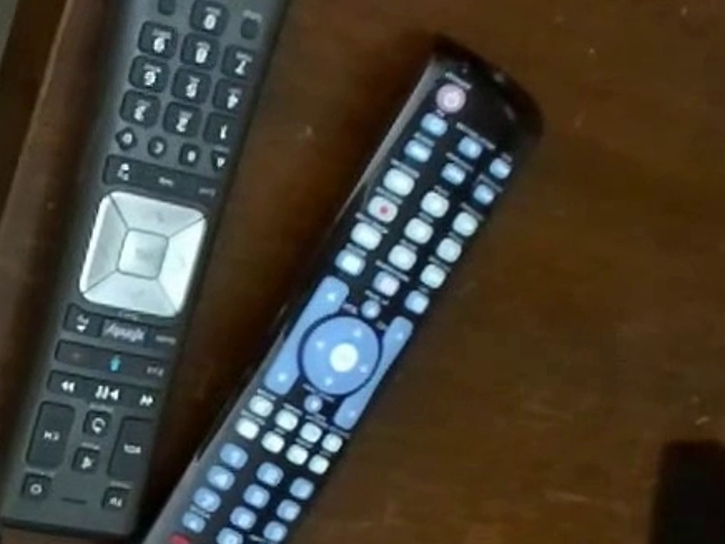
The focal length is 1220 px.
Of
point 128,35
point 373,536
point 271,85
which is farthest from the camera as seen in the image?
point 373,536

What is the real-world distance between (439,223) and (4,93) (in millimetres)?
146

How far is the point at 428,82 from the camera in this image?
390 millimetres

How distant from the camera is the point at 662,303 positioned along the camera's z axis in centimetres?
47.5

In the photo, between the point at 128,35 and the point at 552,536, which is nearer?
the point at 128,35

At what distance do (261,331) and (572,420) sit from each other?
130 millimetres

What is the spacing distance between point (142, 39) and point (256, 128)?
60 millimetres

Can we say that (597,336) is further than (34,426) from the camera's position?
Yes

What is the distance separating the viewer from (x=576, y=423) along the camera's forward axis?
18.56 inches

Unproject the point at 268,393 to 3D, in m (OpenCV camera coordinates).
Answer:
(-0.029, 0.038, 0.380)

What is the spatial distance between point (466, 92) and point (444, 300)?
8.0 centimetres

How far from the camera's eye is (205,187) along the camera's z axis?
14.03 inches

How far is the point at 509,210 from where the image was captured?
0.437 meters

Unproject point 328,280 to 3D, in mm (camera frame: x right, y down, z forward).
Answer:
(-11, 3, 381)

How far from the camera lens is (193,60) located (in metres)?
0.347

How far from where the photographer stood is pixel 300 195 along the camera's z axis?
1.316 ft

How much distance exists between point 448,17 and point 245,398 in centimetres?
13.9

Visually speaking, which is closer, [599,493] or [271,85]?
[271,85]

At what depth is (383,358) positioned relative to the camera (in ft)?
1.300

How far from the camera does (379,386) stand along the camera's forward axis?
399 mm

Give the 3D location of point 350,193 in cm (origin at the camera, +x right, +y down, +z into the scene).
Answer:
(-0.5, -2.4, 39.0)

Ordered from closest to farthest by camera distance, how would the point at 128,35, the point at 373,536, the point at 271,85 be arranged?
the point at 128,35 < the point at 271,85 < the point at 373,536

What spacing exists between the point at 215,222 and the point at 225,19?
0.059 meters
